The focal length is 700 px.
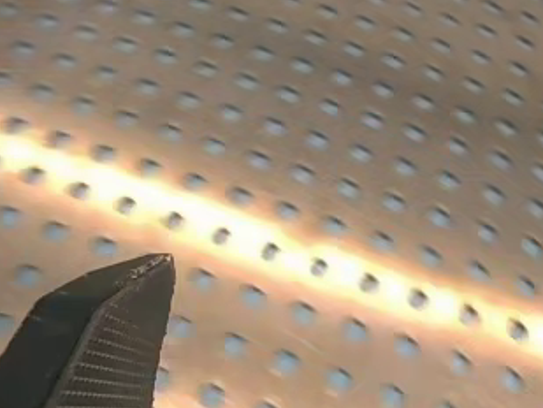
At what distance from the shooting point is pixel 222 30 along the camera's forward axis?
0.313 m

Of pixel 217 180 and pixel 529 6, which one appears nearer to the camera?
pixel 217 180

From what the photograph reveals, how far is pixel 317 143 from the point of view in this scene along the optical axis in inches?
11.18

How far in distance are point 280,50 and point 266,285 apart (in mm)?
115

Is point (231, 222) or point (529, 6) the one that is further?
point (529, 6)

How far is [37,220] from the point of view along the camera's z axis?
10.05 inches

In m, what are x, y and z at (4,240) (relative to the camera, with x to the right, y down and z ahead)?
(-0.093, 0.012, 0.250)

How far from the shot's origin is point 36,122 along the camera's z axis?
0.278m

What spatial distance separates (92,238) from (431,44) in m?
0.175

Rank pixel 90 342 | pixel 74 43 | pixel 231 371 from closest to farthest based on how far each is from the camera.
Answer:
1. pixel 90 342
2. pixel 231 371
3. pixel 74 43

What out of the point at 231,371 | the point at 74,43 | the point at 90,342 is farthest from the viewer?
the point at 74,43

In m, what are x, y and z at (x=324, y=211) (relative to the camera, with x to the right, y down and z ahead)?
(0.020, 0.003, 0.266)

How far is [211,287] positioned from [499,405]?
10.6 centimetres

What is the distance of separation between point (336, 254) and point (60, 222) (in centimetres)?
10.0

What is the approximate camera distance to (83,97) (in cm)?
28.6

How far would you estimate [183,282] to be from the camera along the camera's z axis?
247 mm

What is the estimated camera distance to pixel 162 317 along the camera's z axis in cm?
10.2

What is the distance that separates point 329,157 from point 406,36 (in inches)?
3.23

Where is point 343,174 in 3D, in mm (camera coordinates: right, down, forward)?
(29, -12, 275)

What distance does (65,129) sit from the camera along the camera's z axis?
27.7cm

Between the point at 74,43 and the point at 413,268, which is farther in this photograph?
the point at 74,43

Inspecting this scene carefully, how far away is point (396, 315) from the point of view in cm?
24.5

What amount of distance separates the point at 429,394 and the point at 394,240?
60mm
